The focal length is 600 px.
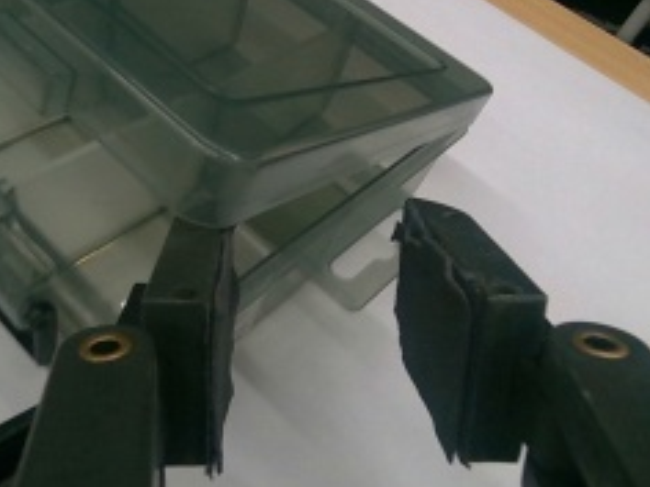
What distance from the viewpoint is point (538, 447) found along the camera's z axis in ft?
0.247

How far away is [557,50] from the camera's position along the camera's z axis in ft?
1.043

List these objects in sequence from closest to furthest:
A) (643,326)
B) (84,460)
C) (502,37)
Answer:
1. (84,460)
2. (643,326)
3. (502,37)

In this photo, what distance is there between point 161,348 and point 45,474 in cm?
2.3

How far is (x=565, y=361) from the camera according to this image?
69 mm

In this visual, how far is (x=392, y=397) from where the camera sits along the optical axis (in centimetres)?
16.9

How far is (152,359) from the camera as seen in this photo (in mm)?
65

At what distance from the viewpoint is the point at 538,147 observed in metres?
0.260

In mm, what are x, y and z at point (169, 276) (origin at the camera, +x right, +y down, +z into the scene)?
(-21, 4, 77)

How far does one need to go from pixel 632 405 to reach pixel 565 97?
0.257 meters

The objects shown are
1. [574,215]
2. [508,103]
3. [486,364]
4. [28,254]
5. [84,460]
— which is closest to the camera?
[84,460]

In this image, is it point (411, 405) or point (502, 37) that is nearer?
point (411, 405)

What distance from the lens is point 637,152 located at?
28.0 cm

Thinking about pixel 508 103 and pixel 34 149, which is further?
pixel 508 103

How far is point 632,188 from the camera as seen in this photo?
261mm

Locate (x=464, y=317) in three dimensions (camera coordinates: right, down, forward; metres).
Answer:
(0.017, 0.009, 0.077)

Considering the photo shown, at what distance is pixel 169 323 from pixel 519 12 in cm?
37.3

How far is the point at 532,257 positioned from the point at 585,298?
2.1 centimetres

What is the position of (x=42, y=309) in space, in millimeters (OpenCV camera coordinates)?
(-50, 12, 103)

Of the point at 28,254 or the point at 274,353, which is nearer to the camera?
the point at 28,254

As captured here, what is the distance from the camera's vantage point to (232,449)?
14.6cm

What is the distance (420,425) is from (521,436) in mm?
91
